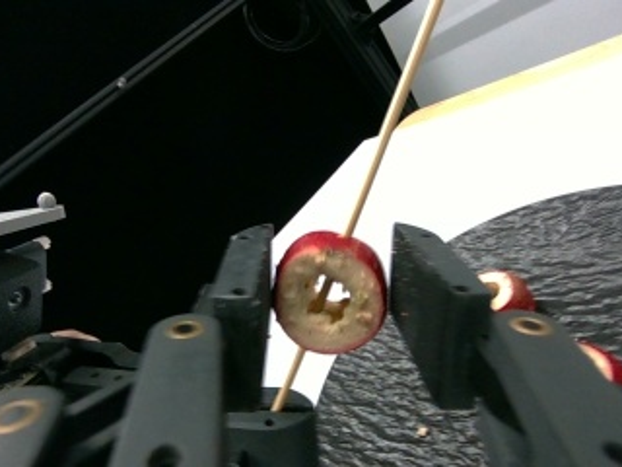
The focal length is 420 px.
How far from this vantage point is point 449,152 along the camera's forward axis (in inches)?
16.17

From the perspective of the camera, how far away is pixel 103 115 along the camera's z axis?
120.0 centimetres

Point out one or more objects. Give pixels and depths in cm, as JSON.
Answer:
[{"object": "cored red fruit slice", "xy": [304, 322], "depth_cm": 8.4}]

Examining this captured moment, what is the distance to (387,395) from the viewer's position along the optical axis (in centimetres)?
20.7

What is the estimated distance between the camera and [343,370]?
229 millimetres

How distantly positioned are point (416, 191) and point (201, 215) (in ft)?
3.534

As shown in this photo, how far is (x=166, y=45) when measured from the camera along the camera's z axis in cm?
125.9

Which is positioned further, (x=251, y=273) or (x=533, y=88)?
(x=533, y=88)

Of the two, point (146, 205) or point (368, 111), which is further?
point (368, 111)

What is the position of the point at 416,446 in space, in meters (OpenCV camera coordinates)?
(0.044, 0.089, 0.178)

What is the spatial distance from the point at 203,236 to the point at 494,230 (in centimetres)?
122.1

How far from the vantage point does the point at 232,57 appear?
140.1 cm

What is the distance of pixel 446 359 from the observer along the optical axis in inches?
3.02

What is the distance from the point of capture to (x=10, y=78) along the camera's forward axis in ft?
3.571

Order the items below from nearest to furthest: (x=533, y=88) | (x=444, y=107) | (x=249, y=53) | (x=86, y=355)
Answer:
1. (x=86, y=355)
2. (x=533, y=88)
3. (x=444, y=107)
4. (x=249, y=53)

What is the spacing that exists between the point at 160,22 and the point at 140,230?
0.640m

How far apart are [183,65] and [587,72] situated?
1217mm

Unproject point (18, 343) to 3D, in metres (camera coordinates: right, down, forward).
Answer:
(-0.112, 0.042, 0.157)
